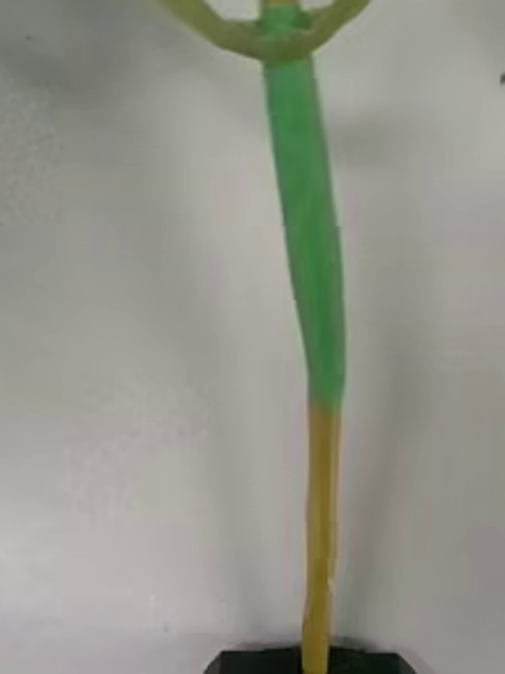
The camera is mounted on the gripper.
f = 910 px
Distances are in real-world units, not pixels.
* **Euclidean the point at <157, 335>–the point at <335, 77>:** 3.3 centimeters
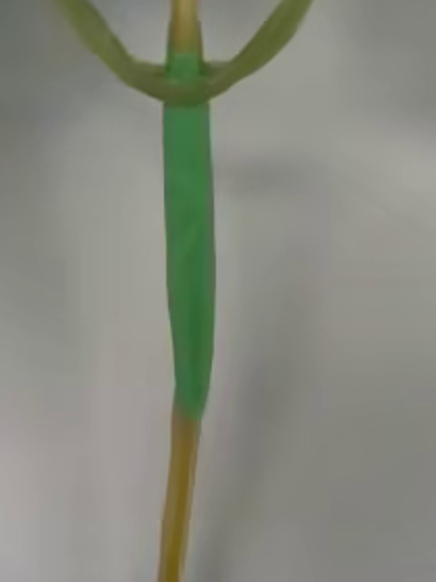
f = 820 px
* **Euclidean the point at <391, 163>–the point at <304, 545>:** 5.1 centimeters
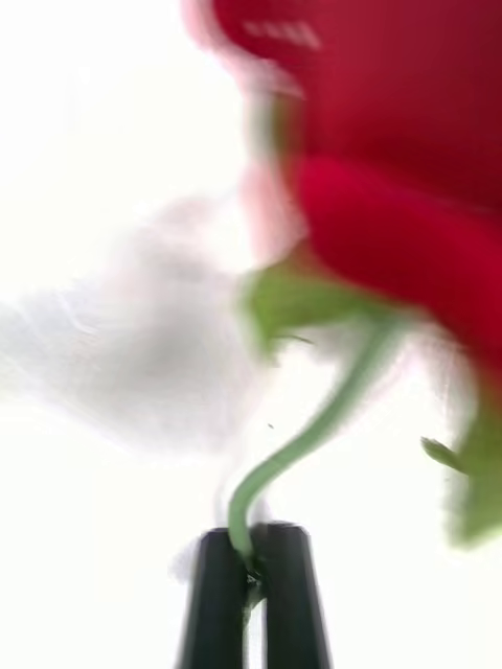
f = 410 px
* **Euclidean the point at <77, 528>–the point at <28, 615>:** 3.1 centimeters
